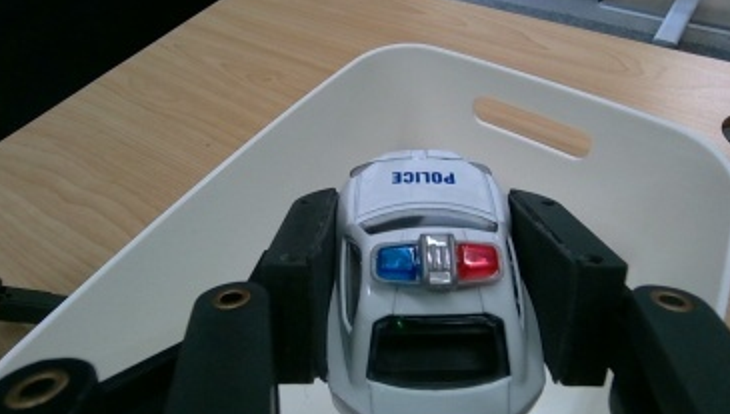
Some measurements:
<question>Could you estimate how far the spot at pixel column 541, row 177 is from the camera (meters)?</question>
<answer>0.258 m.</answer>
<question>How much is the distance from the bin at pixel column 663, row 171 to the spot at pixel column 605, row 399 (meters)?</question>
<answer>0.116 m.</answer>
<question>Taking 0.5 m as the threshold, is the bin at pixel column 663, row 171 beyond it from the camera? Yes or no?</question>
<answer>No.</answer>
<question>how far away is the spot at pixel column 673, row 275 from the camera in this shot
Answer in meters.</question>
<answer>0.196 m.</answer>
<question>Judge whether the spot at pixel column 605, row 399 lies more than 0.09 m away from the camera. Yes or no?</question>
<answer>Yes.</answer>
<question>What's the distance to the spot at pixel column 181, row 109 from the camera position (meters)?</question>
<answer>0.397 m.</answer>
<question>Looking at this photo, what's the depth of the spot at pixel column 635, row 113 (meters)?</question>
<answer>0.201 m.</answer>
